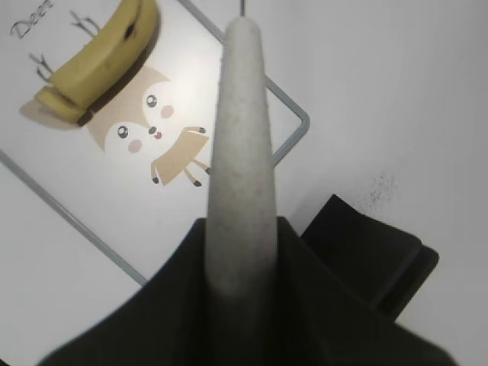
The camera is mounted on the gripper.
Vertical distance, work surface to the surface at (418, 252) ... 119 mm
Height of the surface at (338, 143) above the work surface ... 0 mm
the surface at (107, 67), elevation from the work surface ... 36 mm
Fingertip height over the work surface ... 238 mm
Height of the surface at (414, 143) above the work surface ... 0 mm
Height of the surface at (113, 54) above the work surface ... 38 mm
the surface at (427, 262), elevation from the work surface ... 119 mm
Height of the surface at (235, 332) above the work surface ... 281 mm
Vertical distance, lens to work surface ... 358 mm
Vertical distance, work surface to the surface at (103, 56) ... 40 mm
